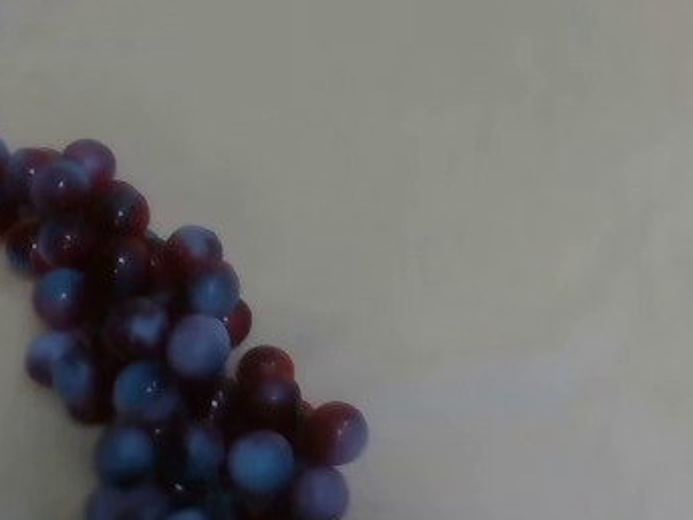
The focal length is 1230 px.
- Say the depth of point x=95, y=81. Reply in plain English.
- From the look of it, point x=95, y=81 is 49.6 centimeters from the camera.
- Determine whether point x=522, y=398 is positioned at a distance of less than 100 centimeters from the camera. Yes or no?
- Yes
- Is point x=438, y=319 or the grapes at x=158, y=383 the nearer one? Reply in plain English.
- For point x=438, y=319 versus the grapes at x=158, y=383, closer to the camera is the grapes at x=158, y=383.
